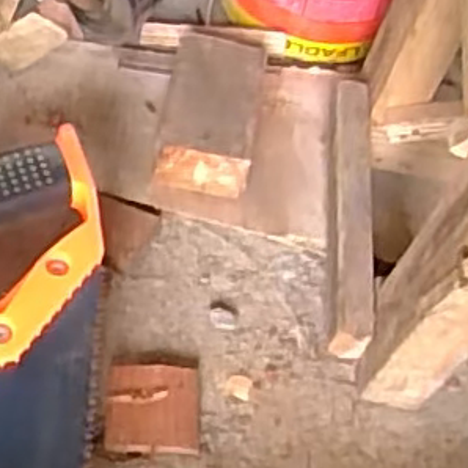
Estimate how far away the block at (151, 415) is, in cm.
49.5
